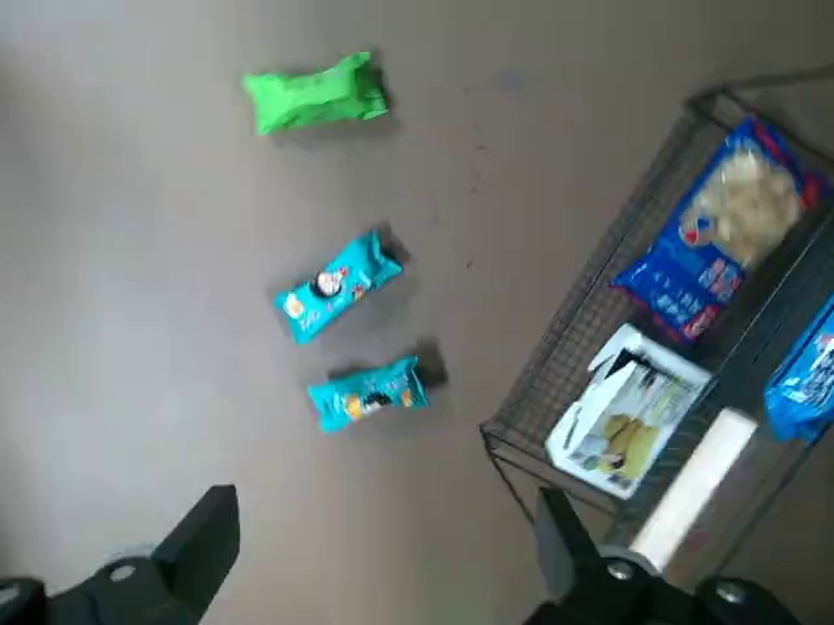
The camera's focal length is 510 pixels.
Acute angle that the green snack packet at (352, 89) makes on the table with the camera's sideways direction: 9 degrees
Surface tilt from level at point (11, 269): 0 degrees
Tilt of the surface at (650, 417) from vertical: 78 degrees
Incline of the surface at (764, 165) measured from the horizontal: 4 degrees
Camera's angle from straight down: 11 degrees
